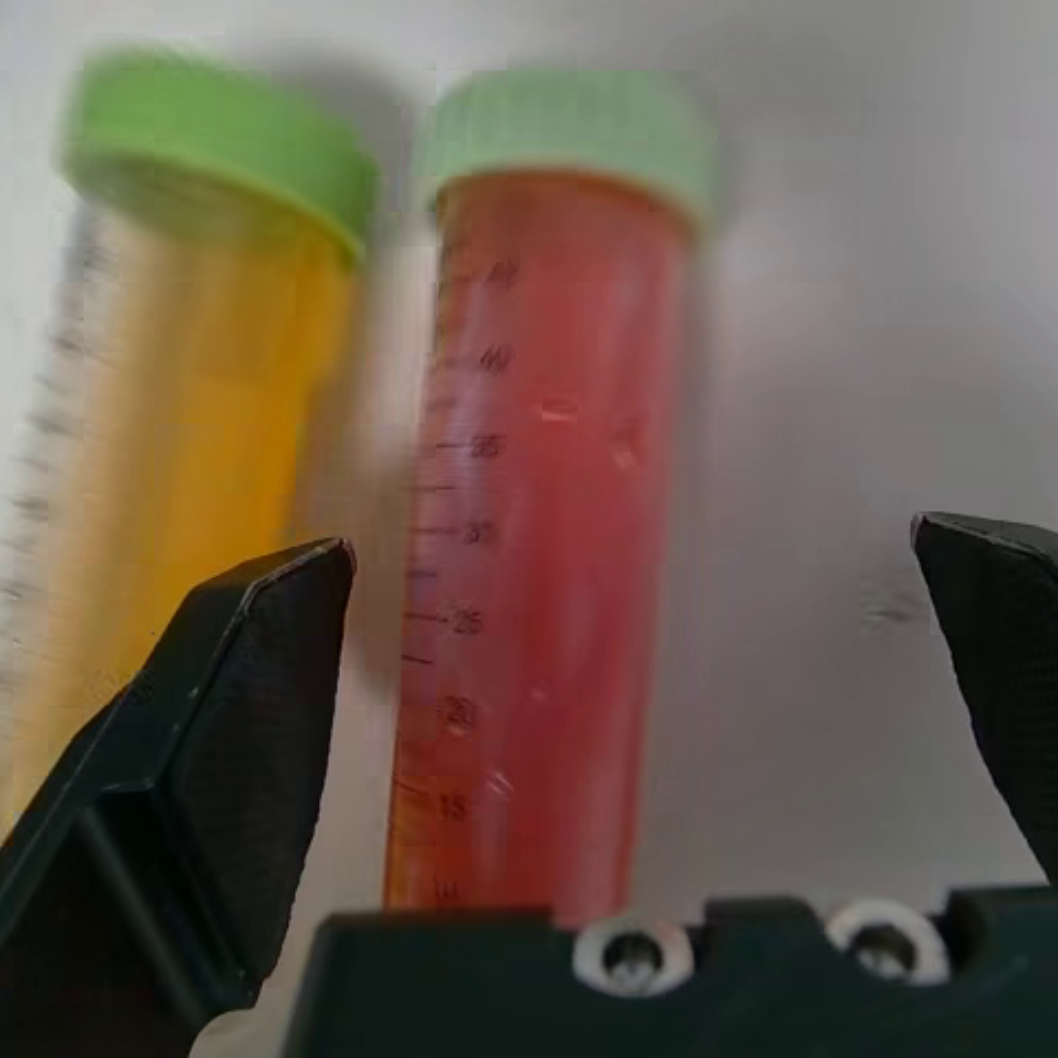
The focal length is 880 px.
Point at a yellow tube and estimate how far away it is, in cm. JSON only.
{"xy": [181, 444], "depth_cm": 10.4}
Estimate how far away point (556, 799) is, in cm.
9.4
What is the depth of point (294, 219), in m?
0.105
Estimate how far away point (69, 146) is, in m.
0.102
